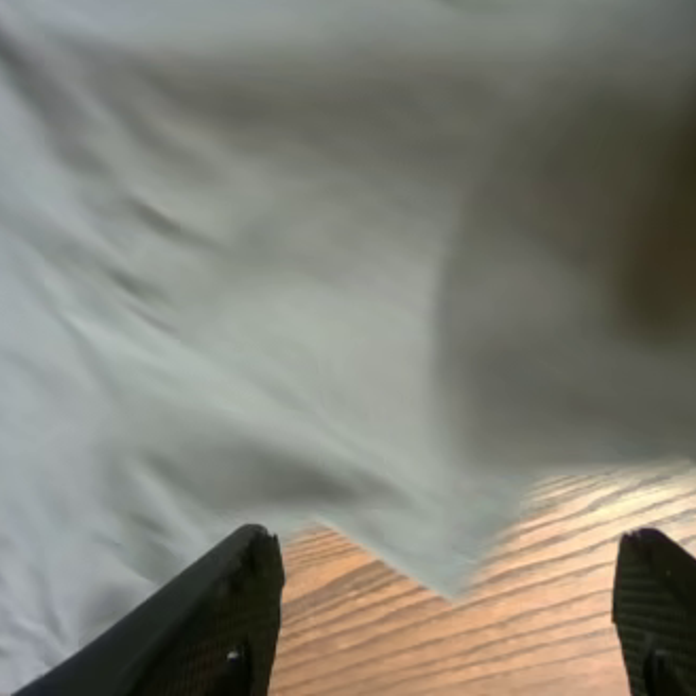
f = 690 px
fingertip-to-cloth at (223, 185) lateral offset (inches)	left by 2.8
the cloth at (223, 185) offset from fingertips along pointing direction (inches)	5.5
